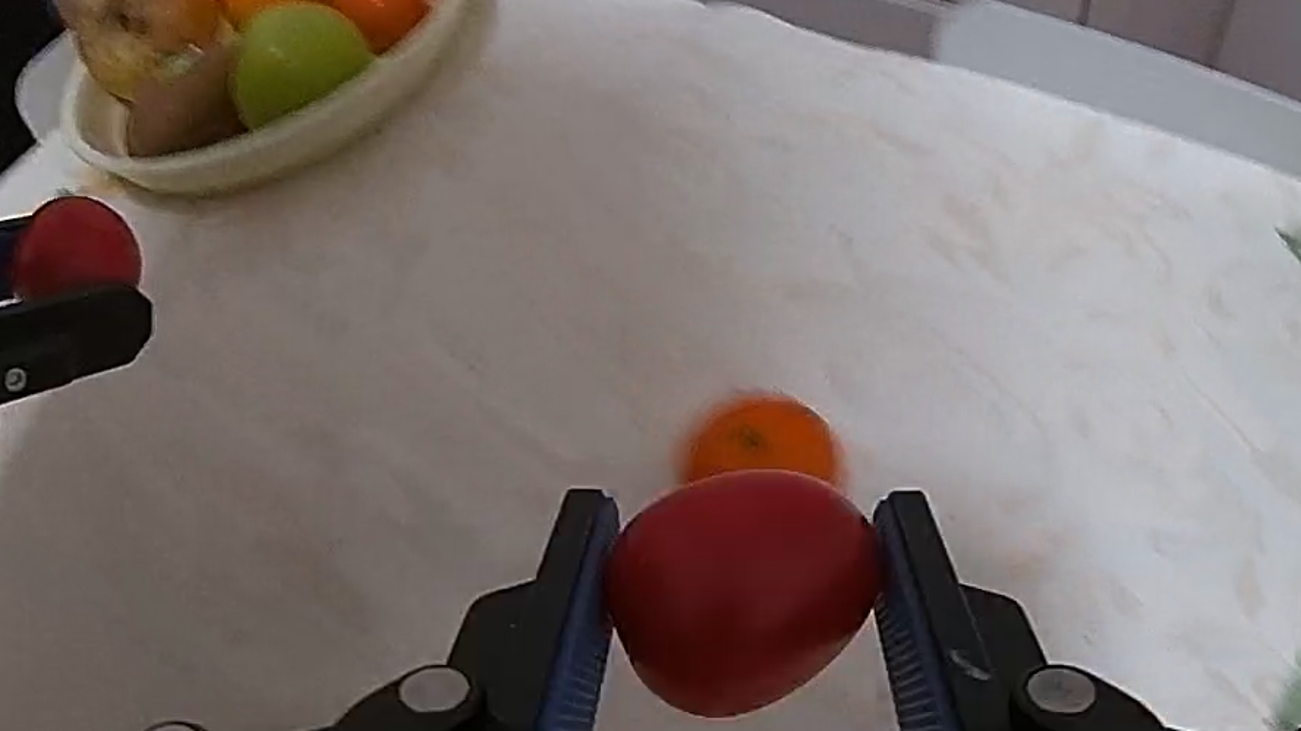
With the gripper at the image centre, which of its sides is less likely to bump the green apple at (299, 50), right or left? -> Right
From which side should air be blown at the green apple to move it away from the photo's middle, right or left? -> Right
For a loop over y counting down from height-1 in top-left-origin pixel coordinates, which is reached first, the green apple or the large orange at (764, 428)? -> The large orange
